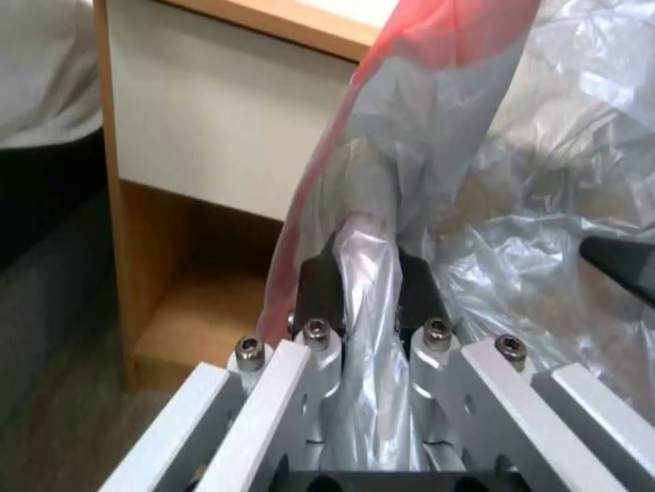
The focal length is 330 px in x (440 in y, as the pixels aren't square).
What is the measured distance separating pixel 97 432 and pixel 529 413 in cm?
55.8

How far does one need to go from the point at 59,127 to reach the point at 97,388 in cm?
29.8

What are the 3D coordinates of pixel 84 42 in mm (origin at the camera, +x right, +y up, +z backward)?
(-281, 176, -382)

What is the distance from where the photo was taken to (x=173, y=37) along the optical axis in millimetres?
315

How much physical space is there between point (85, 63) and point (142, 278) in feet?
0.707

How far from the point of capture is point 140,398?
501 mm

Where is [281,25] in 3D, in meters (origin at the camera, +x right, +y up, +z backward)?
(-0.040, 0.147, -0.296)

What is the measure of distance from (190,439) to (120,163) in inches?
14.63

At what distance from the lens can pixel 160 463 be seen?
2.48 inches

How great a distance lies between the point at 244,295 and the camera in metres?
0.608

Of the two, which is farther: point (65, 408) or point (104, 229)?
point (104, 229)

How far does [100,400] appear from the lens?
48.7 centimetres

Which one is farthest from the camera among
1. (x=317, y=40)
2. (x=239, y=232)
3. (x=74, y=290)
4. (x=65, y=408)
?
(x=239, y=232)

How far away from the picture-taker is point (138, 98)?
0.339 meters

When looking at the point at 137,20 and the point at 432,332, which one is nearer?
the point at 432,332

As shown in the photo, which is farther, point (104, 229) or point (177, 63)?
point (104, 229)

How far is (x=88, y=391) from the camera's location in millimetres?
490

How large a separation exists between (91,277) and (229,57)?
0.454 m

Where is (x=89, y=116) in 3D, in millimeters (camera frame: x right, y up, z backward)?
(-289, 118, -402)

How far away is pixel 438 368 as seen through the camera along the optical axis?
0.090 m

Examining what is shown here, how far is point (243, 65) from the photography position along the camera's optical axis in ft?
1.058

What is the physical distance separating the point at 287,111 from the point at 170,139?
129 millimetres

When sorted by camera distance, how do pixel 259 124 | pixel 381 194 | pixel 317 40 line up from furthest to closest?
pixel 259 124 > pixel 317 40 > pixel 381 194
